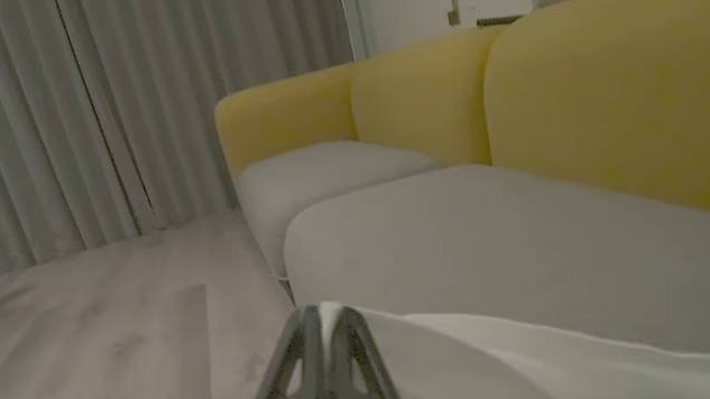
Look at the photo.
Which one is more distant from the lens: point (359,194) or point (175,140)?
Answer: point (175,140)
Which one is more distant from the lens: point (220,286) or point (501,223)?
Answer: point (220,286)
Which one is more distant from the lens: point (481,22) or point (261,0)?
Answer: point (261,0)
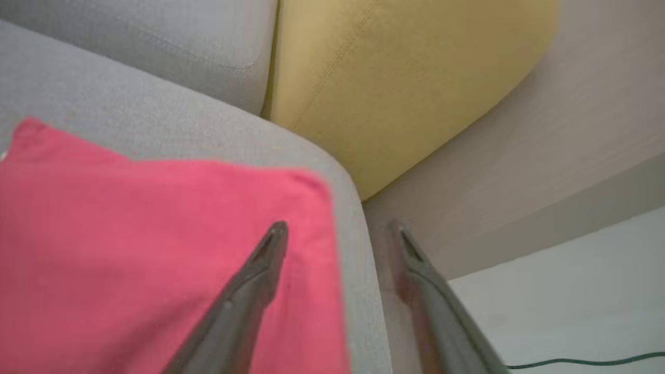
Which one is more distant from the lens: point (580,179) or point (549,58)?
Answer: point (549,58)
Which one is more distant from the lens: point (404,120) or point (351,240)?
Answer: point (404,120)
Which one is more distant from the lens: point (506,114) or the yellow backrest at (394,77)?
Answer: point (506,114)
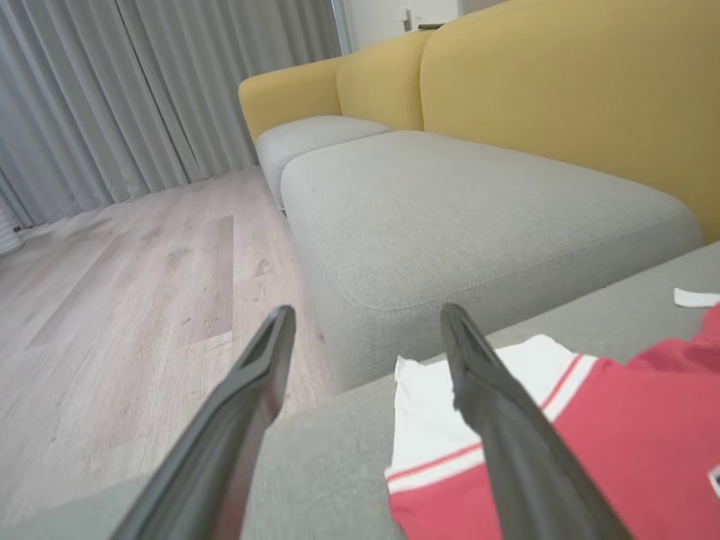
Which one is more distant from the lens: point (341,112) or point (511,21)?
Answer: point (341,112)
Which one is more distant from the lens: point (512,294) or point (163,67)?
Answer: point (163,67)
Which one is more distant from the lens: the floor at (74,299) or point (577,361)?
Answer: floor at (74,299)
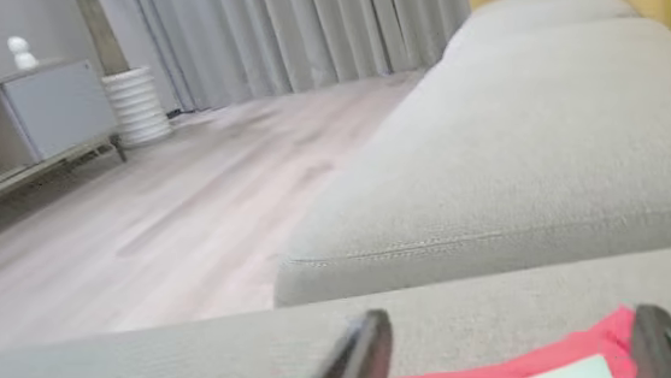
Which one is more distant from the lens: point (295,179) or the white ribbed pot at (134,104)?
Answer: white ribbed pot at (134,104)
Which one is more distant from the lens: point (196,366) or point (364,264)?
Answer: point (364,264)
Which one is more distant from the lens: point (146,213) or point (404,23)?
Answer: point (404,23)
